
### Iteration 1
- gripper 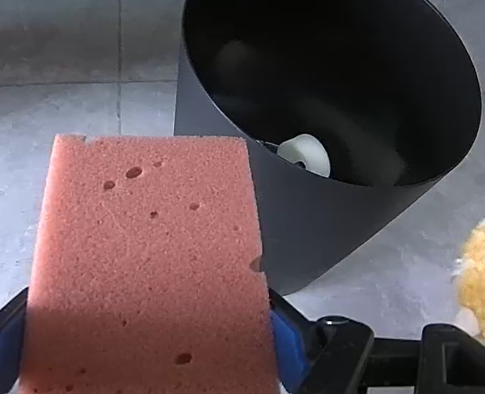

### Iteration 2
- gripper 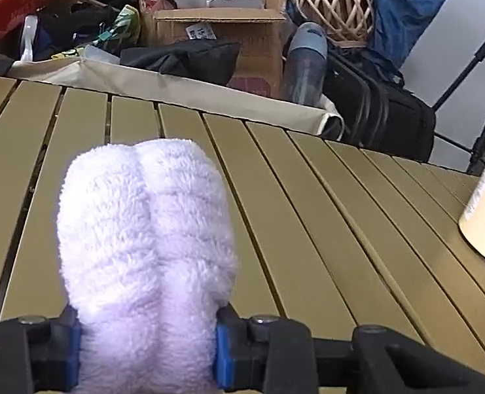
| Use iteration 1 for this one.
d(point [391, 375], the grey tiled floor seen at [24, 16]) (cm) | 69 |
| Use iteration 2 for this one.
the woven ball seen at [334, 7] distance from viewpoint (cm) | 103 |
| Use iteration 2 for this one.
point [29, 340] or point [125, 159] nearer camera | point [29, 340] |
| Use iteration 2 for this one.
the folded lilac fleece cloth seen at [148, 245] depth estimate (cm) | 12 |
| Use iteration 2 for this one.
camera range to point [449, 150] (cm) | 136 |
